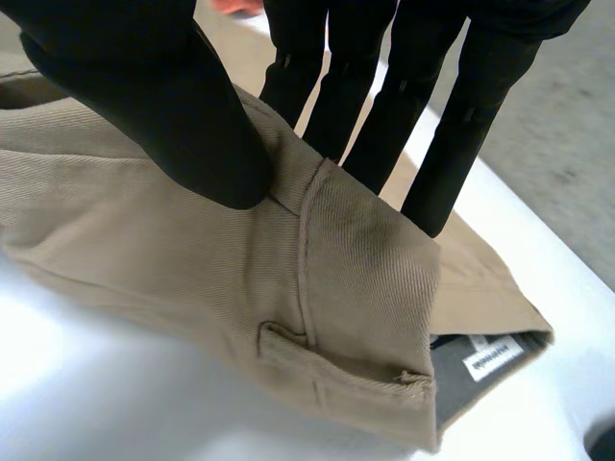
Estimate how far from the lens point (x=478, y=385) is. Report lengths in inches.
10.8 in.
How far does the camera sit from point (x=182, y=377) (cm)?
19.7 cm.
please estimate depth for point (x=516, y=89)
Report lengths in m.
0.610 m.
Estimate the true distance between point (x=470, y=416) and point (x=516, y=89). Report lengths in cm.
54.8 cm.
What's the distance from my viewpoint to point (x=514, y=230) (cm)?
53.8 cm.
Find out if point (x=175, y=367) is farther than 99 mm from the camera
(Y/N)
Y.
